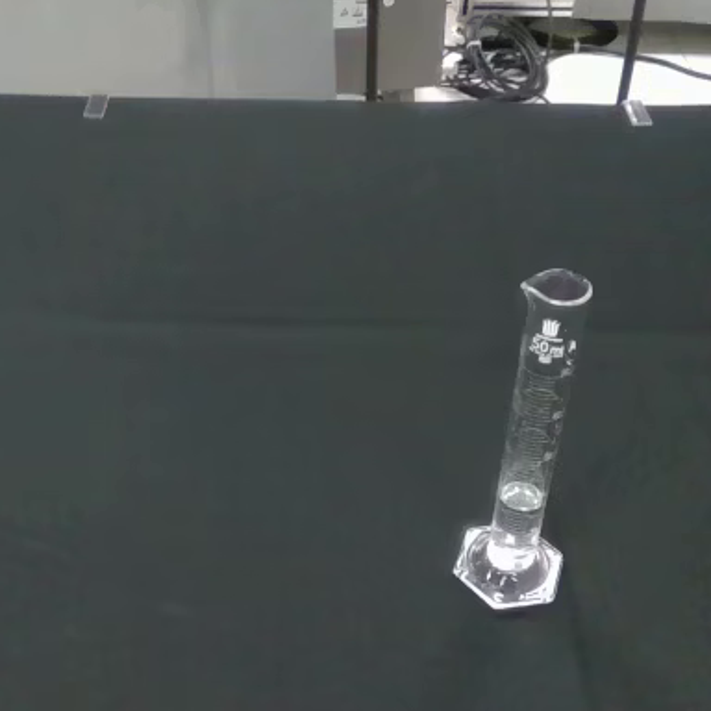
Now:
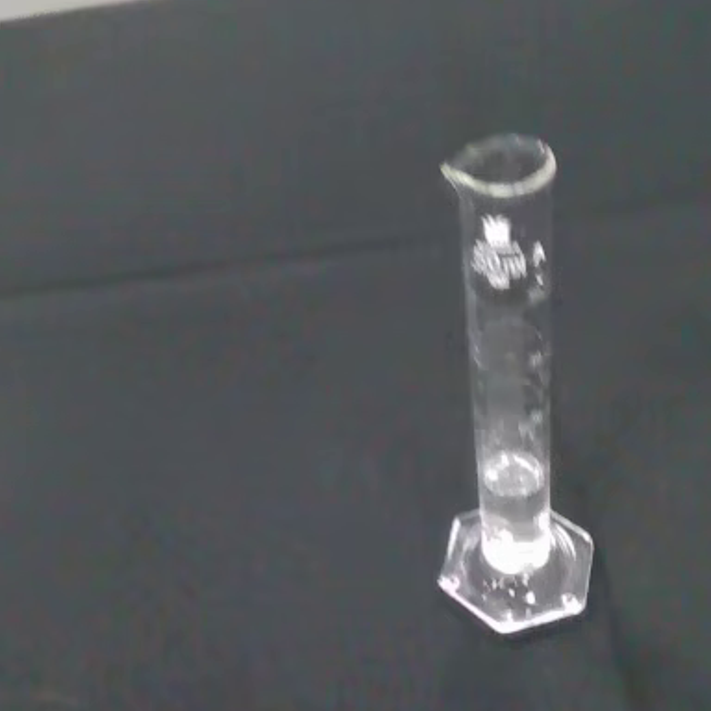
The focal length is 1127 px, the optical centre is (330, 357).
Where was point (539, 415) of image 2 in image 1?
[549, 455]
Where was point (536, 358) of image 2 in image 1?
[556, 414]
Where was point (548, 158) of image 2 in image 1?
[589, 288]
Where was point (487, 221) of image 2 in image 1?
[546, 320]
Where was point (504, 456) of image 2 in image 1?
[518, 482]
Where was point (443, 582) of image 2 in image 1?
[456, 570]
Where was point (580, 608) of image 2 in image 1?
[550, 599]
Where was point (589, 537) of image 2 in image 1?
[560, 556]
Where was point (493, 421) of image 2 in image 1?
[518, 454]
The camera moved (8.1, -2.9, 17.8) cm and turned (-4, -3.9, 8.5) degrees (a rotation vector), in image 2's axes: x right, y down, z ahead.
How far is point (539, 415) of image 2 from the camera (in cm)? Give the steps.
Match in image 1: (549, 455)
Lens distortion: small
Corrected for the turn = (549, 455) rotated by (4, 3.9, -8.5) degrees = (635, 338)
Disparity in x = 635 - 539 = 96 px
Pixels from centre = 635 - 330 = 305 px
Depth = (focal length * move right - pixels from centre * move ahead) / disparity = (1127 * 8.1 - 305 * 17.8) / 96 = (9128.7 - 5429) / 96 = 3699.7 / 96 = 38.5 cm
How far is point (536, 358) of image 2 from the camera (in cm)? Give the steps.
Match in image 1: (556, 414)
Lens distortion: small
Corrected for the turn = (556, 414) rotated by (4, 3.9, -8.5) degrees = (637, 295)
Disparity in x = 637 - 536 = 101 px
Pixels from centre = 637 - 330 = 307 px
Depth = (focal length * move right - pixels from centre * move ahead) / disparity = (1127 * 8.1 - 307 * 17.8) / 101 = (9128.7 - 5464.6) / 101 = 3664.1 / 101 = 36.3 cm
